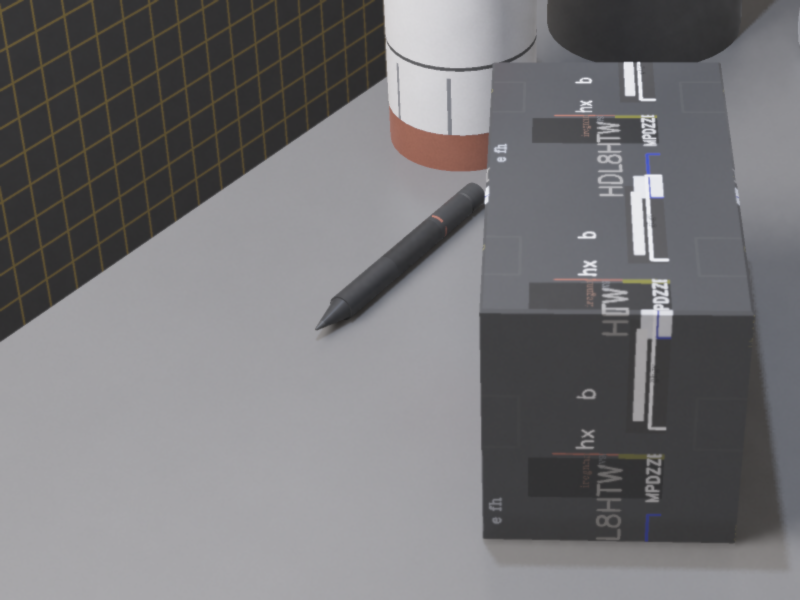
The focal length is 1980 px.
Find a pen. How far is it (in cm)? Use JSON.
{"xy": [402, 255], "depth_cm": 64.4}
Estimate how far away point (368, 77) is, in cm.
137.4
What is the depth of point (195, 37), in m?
1.21
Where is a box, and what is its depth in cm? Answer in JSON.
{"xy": [612, 305], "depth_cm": 49.8}
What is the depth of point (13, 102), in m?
1.10
